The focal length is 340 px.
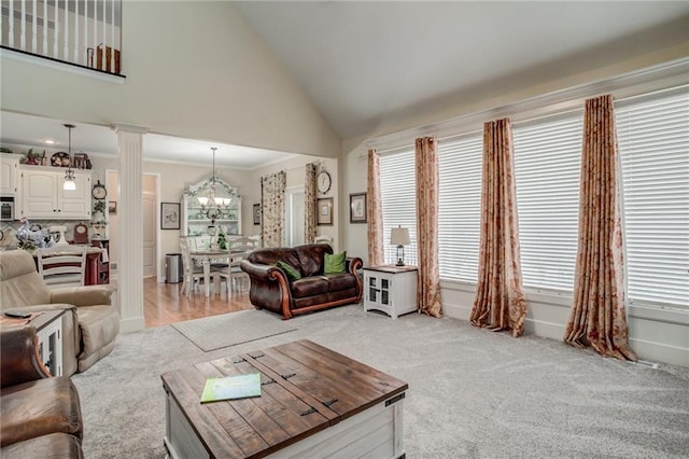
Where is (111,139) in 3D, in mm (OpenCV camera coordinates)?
(-4149, -1600, 6062)

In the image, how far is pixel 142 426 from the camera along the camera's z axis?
2131 mm

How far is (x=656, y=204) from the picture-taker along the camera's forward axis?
10.2ft

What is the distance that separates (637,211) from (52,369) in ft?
16.3

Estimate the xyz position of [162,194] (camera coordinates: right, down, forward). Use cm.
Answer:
(-421, -81, 786)

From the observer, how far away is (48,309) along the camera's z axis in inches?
103

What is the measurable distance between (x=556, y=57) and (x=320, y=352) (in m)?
3.72

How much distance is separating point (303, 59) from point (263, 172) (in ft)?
13.4

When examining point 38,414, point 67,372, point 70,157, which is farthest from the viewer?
point 70,157

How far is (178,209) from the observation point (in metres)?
8.11

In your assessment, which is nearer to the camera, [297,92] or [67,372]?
[67,372]

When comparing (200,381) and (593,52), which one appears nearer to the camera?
(200,381)

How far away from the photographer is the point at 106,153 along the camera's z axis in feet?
23.2

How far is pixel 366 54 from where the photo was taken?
4.59m

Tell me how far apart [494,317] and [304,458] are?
10.7 feet

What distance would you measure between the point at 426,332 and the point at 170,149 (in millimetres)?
5938

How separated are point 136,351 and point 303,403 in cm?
266

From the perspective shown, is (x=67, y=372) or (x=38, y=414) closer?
(x=38, y=414)

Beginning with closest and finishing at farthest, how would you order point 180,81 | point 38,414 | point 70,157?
point 38,414 → point 180,81 → point 70,157

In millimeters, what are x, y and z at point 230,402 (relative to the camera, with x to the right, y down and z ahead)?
(-531, 808, 1593)

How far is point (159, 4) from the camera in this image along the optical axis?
4.24 meters

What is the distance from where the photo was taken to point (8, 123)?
5.06 metres

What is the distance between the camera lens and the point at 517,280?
3900 mm
